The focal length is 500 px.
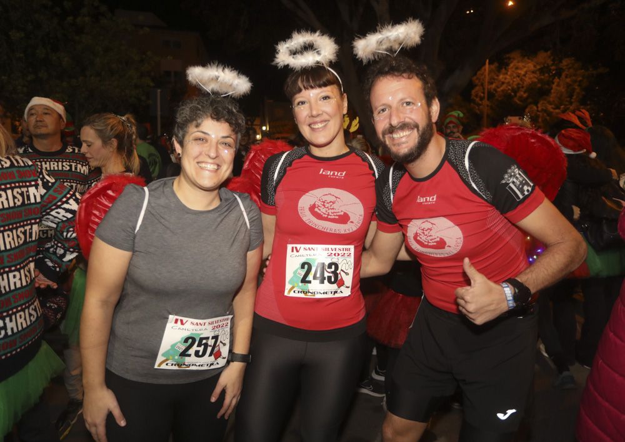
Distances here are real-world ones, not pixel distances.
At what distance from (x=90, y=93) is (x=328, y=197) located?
1122 inches

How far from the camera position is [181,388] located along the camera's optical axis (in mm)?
2271

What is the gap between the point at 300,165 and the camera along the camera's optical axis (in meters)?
2.86

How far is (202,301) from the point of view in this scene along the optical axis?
87.8 inches

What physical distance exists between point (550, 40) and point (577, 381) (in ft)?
43.3

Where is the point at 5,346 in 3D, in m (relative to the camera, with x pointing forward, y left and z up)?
(2.32, 1.41, -0.58)

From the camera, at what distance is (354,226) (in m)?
2.71

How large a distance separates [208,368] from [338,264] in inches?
33.0

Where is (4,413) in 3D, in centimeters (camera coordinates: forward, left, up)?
(233, 142, -89)

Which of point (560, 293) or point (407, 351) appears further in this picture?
point (560, 293)

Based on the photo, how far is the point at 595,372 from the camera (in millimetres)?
2420

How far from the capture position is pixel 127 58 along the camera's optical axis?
29.8 m

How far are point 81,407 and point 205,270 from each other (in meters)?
2.66

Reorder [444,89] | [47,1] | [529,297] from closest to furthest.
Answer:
[529,297] < [444,89] < [47,1]

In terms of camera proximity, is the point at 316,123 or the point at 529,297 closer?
the point at 529,297

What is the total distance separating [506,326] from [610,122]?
20.9 meters

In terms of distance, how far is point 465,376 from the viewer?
8.38 feet

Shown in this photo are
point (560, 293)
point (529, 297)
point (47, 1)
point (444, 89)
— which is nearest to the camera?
point (529, 297)

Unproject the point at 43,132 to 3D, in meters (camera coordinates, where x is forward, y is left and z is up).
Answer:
(4.45, 2.37, 0.79)

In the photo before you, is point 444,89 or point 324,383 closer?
point 324,383

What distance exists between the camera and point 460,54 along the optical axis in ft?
51.4

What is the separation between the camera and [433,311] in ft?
8.98

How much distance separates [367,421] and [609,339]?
86.8 inches
